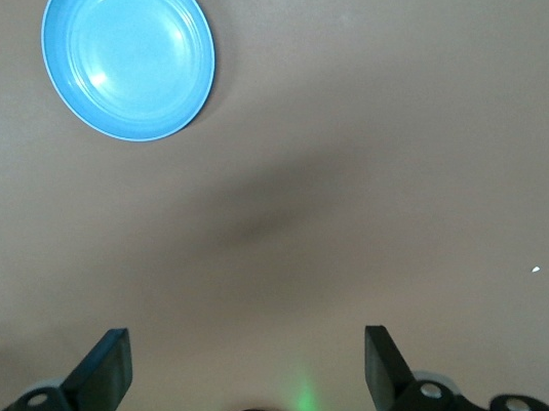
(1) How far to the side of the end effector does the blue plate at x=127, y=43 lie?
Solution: left by 15.7 centimeters
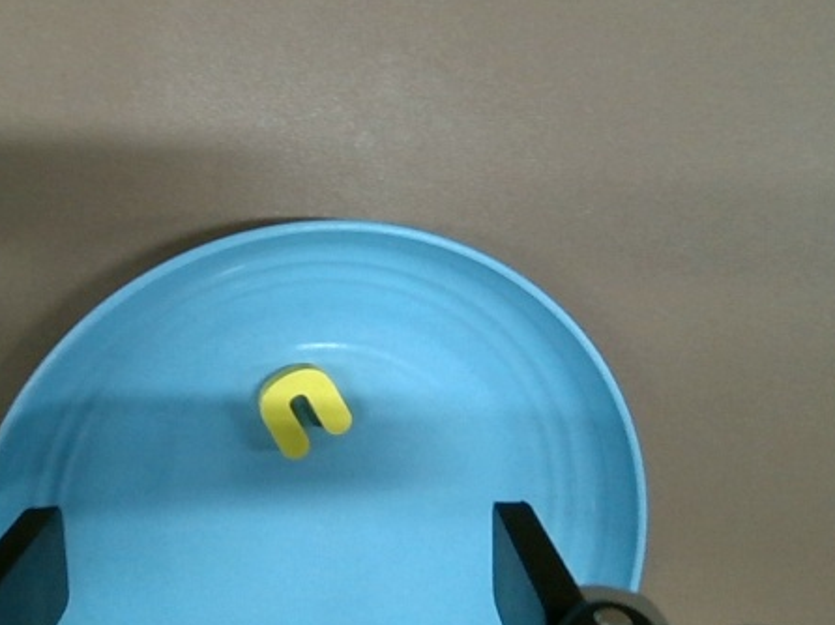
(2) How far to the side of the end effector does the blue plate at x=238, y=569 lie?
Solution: left by 1.6 centimeters
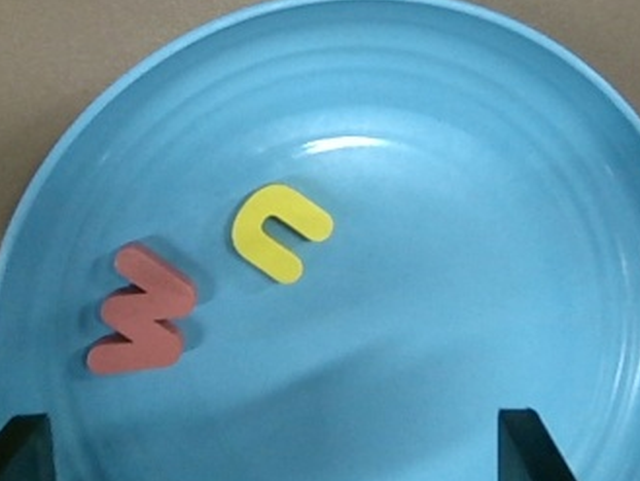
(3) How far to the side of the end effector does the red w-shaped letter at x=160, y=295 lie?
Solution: left by 3.4 centimeters
